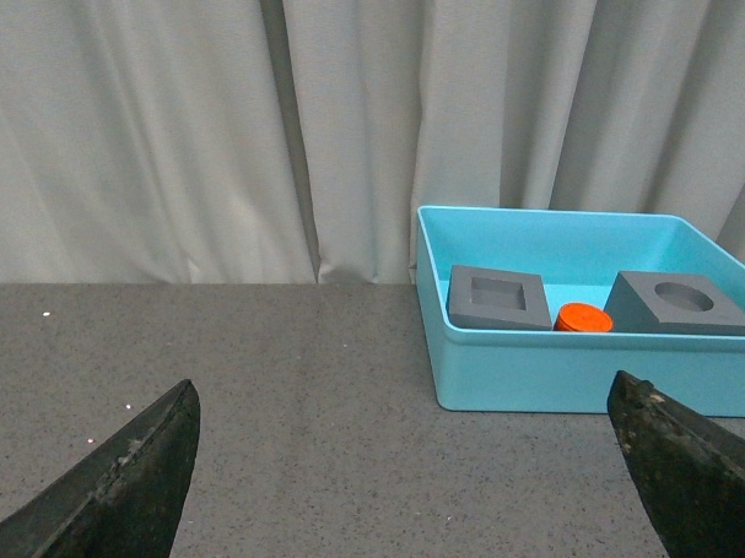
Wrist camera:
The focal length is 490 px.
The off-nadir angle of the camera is 58 degrees.
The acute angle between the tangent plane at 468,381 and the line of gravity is 6 degrees.
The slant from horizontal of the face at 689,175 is 85 degrees.
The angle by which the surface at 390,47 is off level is 89 degrees.
